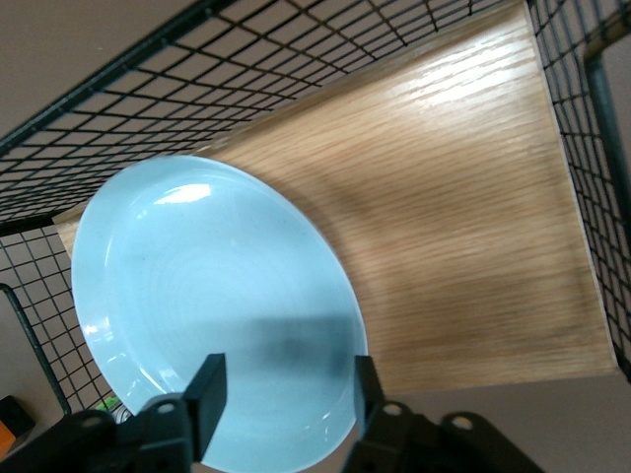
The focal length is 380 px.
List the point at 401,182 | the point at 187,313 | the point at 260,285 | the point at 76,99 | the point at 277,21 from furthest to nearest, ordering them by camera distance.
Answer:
1. the point at 277,21
2. the point at 187,313
3. the point at 260,285
4. the point at 401,182
5. the point at 76,99

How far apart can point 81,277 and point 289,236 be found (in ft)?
0.440

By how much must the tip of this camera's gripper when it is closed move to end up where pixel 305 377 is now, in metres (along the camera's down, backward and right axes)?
(0.014, -0.036, 0.004)

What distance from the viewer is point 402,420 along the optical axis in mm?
110

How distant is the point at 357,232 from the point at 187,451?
113 mm

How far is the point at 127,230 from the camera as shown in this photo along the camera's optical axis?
0.705 ft

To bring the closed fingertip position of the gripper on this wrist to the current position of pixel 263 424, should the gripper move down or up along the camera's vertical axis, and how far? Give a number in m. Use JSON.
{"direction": "down", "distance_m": 0.044}

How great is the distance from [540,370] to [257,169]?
156 mm

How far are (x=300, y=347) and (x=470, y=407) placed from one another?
18.9 cm

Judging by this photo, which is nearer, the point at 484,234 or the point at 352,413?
the point at 484,234

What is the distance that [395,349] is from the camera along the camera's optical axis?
186 millimetres

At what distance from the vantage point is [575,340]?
15.6 cm

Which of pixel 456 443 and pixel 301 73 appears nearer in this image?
pixel 456 443

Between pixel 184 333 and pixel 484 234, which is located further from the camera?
pixel 184 333

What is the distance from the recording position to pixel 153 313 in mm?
230

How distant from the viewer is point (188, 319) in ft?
0.726

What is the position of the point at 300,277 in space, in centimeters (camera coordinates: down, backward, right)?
(1.9, -18.5, -0.9)

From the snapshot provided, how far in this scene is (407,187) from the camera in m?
0.164

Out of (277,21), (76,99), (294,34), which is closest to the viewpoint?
(76,99)

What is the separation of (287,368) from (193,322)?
6.2 cm

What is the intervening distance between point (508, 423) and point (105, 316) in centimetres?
30.9

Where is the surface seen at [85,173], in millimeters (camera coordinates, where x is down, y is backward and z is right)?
(-34, -200, -123)

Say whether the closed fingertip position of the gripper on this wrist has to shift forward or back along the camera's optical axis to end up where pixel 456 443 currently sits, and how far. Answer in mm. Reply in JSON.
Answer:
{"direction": "back", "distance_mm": 64}

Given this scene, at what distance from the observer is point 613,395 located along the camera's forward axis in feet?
0.902

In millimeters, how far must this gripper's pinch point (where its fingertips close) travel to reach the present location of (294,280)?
45

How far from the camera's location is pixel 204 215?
0.638ft

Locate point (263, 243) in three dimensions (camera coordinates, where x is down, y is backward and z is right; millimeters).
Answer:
(3, -187, -27)
